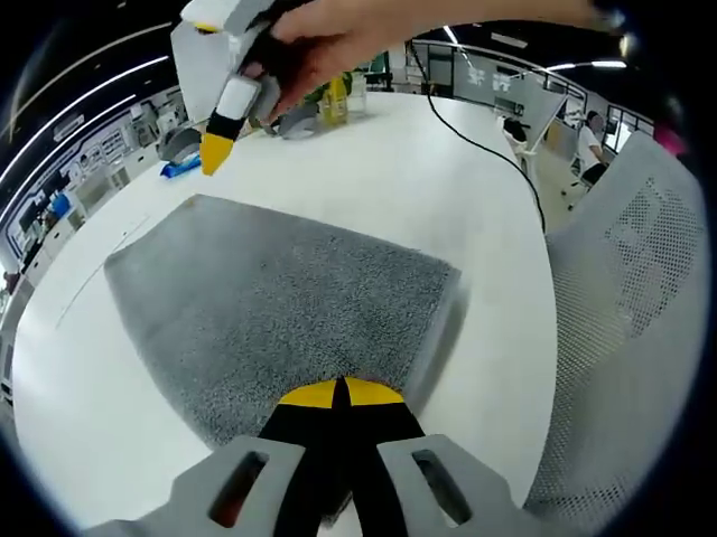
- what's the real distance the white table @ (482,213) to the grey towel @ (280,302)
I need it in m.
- 0.222 meters
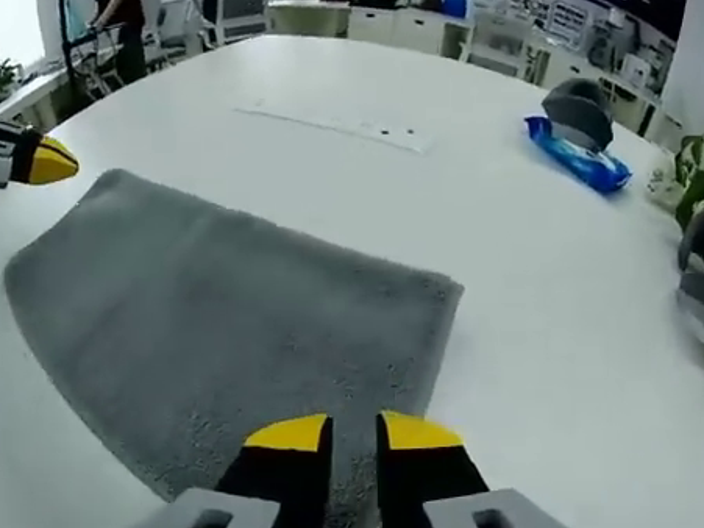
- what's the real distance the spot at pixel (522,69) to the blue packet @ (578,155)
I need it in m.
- 2.214 meters
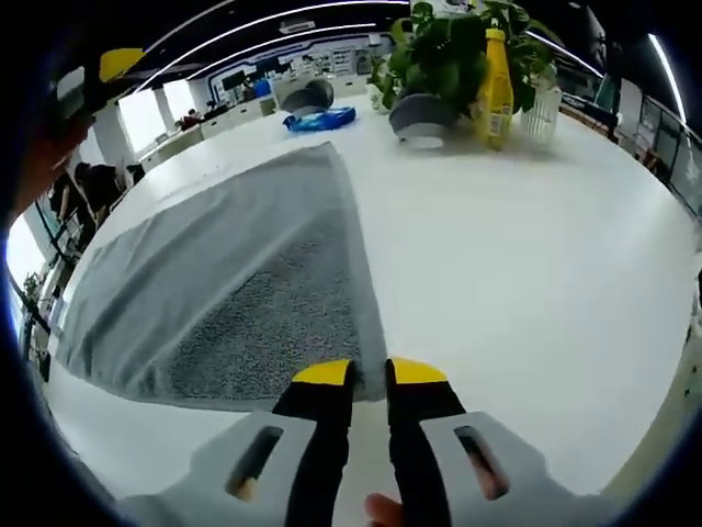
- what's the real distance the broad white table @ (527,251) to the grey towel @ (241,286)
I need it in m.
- 0.241 meters
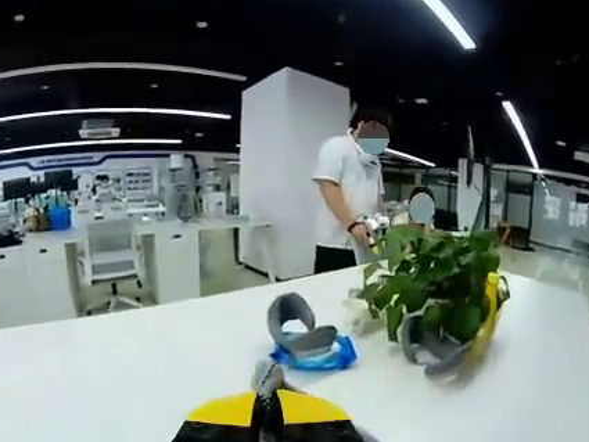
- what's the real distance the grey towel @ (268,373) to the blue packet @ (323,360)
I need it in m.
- 0.472 meters
